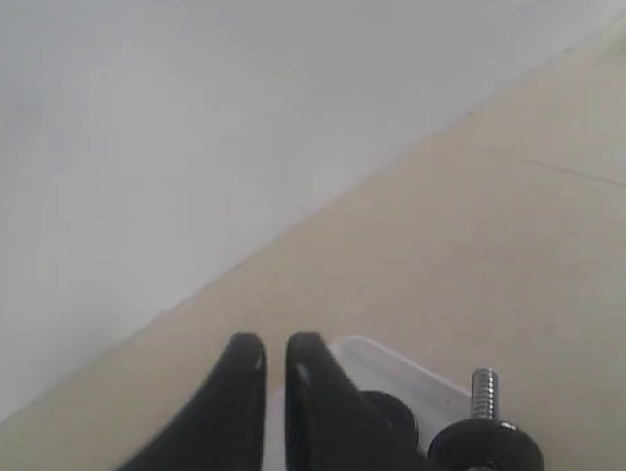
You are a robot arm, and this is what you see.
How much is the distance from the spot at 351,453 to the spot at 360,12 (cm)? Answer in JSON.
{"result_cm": 85.7}

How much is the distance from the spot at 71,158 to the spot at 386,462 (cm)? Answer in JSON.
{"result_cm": 63.2}

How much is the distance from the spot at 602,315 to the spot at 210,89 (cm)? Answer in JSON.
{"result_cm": 49.7}

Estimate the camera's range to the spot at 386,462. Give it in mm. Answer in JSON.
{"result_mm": 77}

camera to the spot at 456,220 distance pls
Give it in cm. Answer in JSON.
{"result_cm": 91.2}

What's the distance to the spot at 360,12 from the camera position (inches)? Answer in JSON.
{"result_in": 34.3}

